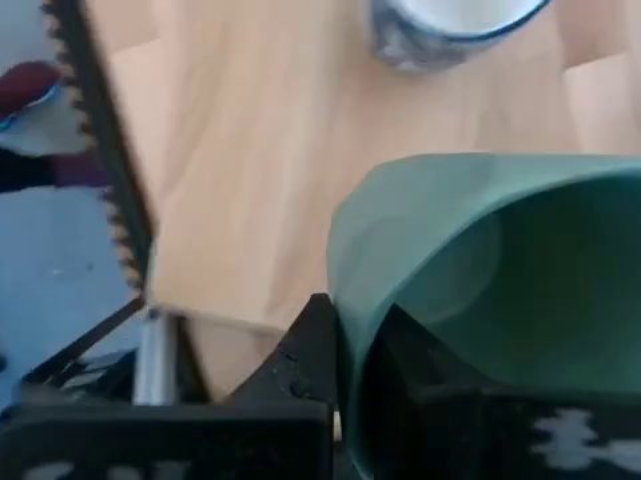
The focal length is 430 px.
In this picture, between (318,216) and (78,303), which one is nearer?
(318,216)

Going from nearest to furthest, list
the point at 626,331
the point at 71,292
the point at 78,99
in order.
the point at 626,331 → the point at 78,99 → the point at 71,292

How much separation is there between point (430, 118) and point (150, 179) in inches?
8.70

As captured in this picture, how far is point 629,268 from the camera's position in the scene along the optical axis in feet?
0.404

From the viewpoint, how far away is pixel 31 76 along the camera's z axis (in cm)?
118.1

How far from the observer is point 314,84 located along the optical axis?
0.939ft

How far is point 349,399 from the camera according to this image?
8.3 cm

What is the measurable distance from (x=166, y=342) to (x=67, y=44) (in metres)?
0.244

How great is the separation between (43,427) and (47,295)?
61.13 inches

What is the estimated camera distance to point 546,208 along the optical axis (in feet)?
0.450

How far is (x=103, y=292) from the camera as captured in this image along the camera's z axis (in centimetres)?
132.2

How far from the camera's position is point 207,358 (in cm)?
34.8

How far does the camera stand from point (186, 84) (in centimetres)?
32.6

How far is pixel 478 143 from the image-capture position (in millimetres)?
329

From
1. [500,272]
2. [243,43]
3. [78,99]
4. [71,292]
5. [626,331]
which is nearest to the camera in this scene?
[626,331]

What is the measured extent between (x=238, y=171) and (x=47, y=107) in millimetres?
1265

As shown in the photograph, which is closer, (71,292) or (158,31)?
(158,31)

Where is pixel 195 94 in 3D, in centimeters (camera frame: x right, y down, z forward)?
(-8.5, -9.9, 28.8)

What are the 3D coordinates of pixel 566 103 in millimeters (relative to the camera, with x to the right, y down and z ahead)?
(180, -100, 324)

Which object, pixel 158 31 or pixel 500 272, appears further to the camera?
pixel 158 31

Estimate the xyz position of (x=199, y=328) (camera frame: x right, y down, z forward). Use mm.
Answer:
(-98, 72, 343)

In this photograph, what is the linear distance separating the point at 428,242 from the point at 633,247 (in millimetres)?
72

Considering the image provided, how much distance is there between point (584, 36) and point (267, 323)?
30.6 centimetres
